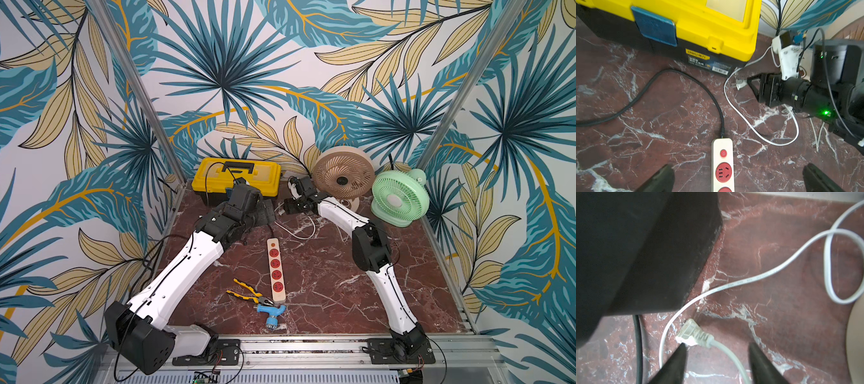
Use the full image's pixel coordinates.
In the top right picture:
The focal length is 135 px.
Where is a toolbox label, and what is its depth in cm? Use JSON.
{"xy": [698, 55], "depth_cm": 31.1}
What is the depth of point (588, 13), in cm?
24.1
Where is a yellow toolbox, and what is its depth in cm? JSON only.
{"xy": [671, 4], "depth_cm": 20.5}
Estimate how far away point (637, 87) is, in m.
0.316
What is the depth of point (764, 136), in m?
0.384
